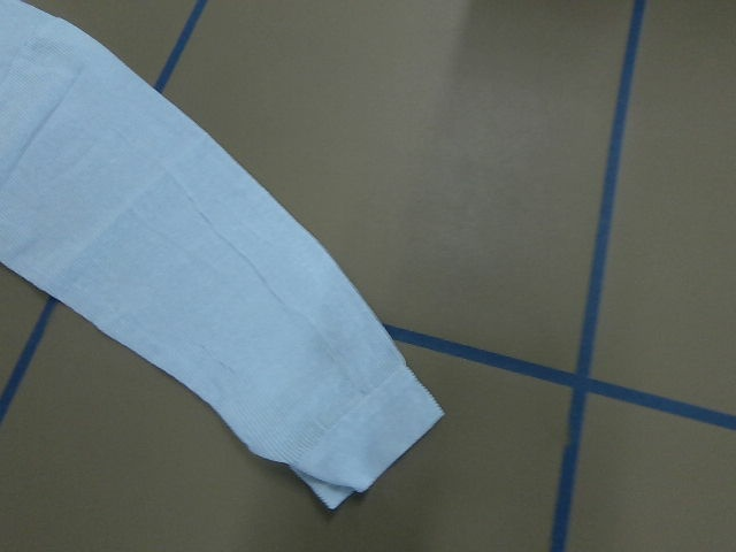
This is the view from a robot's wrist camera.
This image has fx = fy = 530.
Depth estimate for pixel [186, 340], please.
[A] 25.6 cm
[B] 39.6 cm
B
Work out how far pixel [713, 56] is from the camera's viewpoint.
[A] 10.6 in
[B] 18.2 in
B
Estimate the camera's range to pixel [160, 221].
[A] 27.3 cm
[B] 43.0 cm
B
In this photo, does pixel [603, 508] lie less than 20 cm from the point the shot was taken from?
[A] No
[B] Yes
A
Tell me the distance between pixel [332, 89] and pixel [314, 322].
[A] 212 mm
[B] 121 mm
A
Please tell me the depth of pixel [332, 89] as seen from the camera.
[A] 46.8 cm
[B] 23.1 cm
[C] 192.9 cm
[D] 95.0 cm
A
